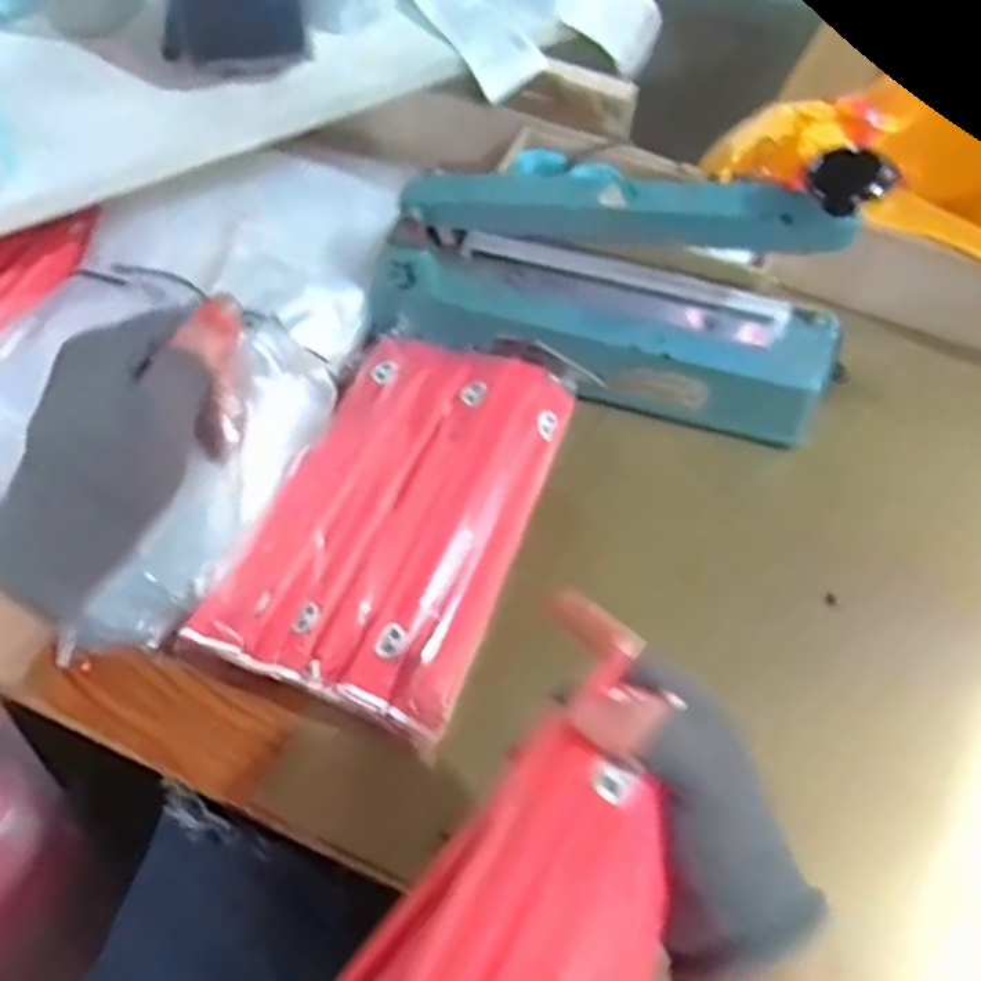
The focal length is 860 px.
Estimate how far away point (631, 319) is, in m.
0.50
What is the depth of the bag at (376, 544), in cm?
52.8
